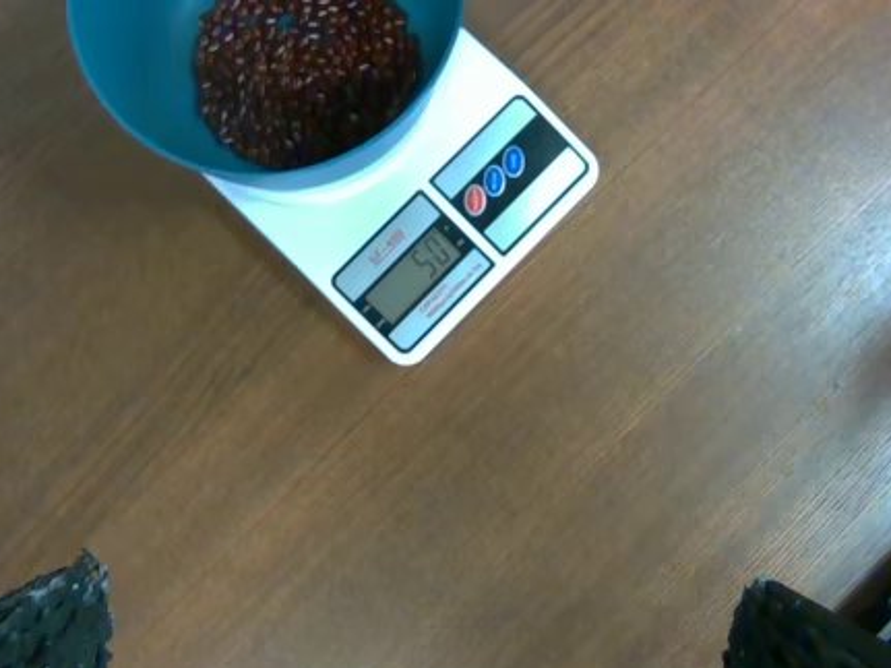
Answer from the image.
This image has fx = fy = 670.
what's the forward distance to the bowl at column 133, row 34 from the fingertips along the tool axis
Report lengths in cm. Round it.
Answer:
The bowl at column 133, row 34 is 27 centimeters ahead.
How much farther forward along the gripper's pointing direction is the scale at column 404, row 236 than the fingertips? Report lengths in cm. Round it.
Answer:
27 centimeters more.
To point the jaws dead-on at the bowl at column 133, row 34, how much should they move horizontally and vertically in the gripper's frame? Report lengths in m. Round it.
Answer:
Go 0.14 meters to the left and 0.08 meters up.
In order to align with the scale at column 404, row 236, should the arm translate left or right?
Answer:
Looks like left.
